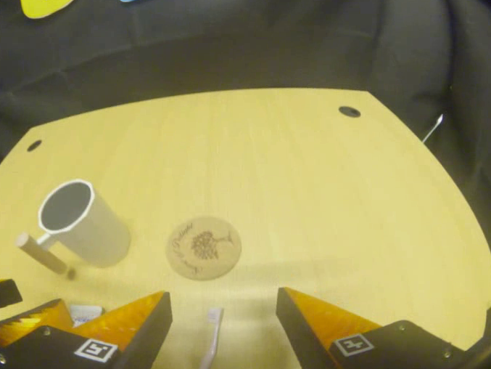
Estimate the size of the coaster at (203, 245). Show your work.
Physical span ≈ 9.1 cm
Opposite edges: (166, 248), (241, 248)
Apparent span = 241 − 166 = 75 px
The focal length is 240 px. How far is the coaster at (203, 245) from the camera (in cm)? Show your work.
Depth = focal length × physical span / apparent span = 240 × 9.1 / 75 = 29.1 cm
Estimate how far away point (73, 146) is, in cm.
51.5
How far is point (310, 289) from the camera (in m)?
0.230
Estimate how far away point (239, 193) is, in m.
0.336
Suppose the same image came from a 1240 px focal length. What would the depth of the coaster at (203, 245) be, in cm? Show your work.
Depth = focal length × physical span / apparent span = 1240 × 9.1 / 75 = 150.5 cm
